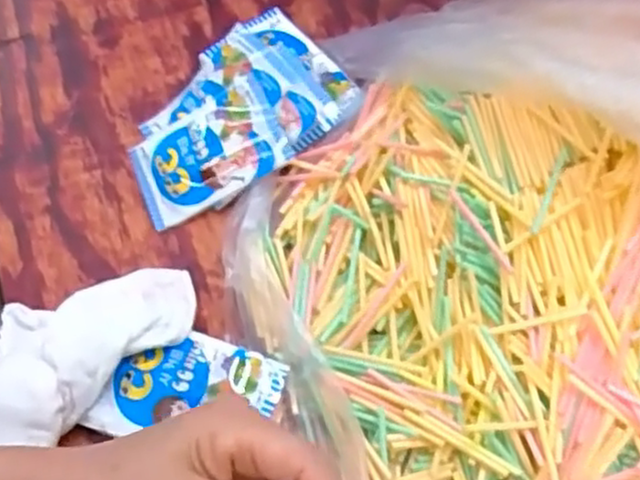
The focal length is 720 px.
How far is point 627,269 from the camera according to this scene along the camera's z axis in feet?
1.306

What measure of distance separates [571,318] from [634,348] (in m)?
0.036

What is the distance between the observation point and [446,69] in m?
0.451

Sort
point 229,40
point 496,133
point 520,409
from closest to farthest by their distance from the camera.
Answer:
point 520,409 < point 496,133 < point 229,40

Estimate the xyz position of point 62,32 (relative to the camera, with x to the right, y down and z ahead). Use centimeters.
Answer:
(-19.4, -15.5, 54.9)

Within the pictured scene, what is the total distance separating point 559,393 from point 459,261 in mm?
91

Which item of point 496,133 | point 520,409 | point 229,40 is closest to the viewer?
point 520,409

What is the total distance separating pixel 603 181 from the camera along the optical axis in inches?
16.28

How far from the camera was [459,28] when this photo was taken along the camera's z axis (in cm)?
44.6

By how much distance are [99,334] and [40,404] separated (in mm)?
49

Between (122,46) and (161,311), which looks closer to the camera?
(161,311)

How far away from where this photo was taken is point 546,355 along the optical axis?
39.6 cm

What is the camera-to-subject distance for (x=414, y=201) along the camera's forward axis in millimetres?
439

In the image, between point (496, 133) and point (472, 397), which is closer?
point (472, 397)

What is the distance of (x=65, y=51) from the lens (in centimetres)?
54.2

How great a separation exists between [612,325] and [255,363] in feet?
0.658

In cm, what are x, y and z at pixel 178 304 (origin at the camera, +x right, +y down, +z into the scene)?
(-8.5, 3.9, 43.1)

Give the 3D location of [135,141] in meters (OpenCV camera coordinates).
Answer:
(-0.129, -0.069, 0.508)

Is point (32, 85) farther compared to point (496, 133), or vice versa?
point (32, 85)

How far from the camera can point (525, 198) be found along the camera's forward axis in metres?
0.426

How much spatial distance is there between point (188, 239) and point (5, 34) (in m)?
0.226

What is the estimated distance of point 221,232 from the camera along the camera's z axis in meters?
0.471

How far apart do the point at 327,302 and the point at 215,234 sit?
0.091 metres
